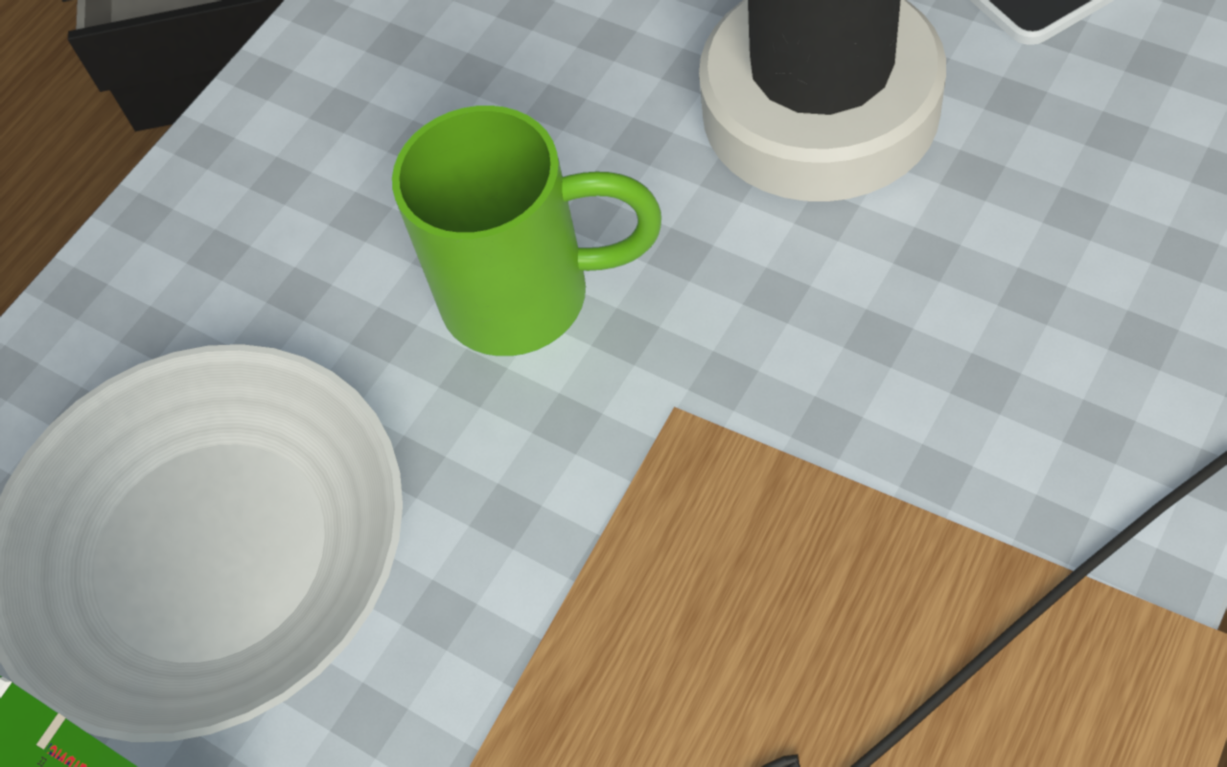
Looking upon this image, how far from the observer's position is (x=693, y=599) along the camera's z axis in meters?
0.540

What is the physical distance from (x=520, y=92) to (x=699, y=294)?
14.6 cm

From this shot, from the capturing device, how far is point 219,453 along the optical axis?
591mm

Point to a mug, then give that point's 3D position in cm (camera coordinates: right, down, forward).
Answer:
(521, 258), at (-3.5, -4.8, 54.9)

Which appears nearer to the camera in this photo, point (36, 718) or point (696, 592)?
point (36, 718)

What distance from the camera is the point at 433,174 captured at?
1.903 feet

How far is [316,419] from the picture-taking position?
1.910ft

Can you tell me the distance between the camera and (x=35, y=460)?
57.7 cm

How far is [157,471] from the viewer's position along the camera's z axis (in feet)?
1.936

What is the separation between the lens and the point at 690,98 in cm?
66.5

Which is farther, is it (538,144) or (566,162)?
(566,162)

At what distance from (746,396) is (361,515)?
162 mm

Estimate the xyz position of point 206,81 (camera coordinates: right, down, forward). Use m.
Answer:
(-0.425, -0.316, 1.483)

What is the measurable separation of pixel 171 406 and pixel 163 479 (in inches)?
1.22

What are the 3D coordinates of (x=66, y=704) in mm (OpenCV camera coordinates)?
(-202, 118, 523)

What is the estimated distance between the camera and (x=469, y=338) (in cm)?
60.0

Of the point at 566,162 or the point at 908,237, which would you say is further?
the point at 566,162

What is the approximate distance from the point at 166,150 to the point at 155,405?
0.505 ft
